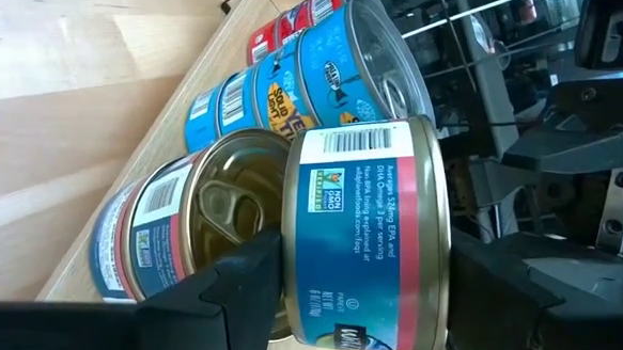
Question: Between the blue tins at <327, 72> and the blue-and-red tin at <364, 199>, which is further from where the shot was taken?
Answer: the blue tins

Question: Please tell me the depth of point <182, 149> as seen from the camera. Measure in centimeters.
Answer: 23.5 cm

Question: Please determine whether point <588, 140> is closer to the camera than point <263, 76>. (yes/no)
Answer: yes

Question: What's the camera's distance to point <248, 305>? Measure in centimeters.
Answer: 6.9 cm

